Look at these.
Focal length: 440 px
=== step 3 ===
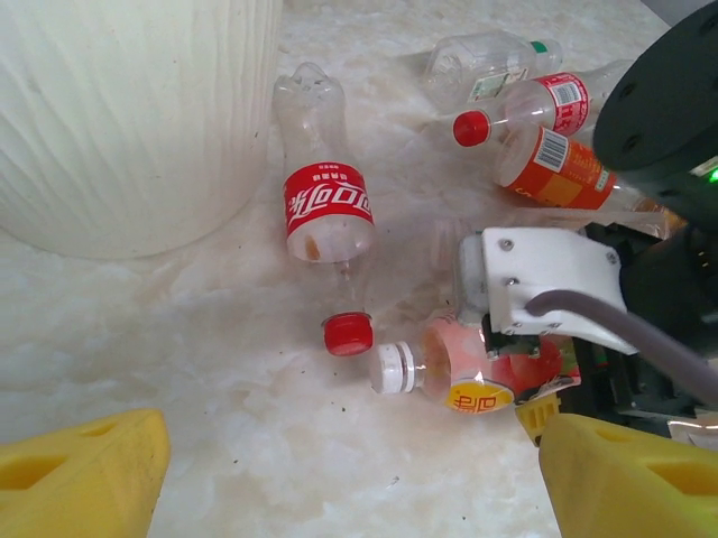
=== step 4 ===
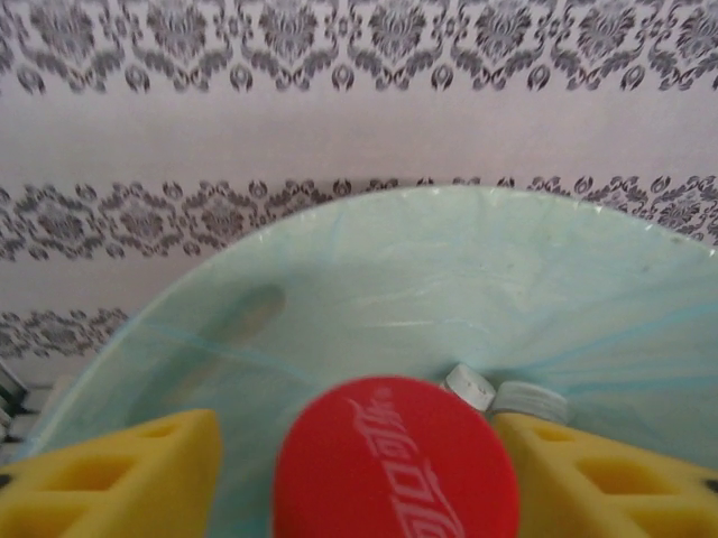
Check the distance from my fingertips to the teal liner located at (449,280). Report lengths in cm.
About 14.9 cm.
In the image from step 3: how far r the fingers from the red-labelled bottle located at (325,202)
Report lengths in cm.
Around 21.5 cm, I'd say.
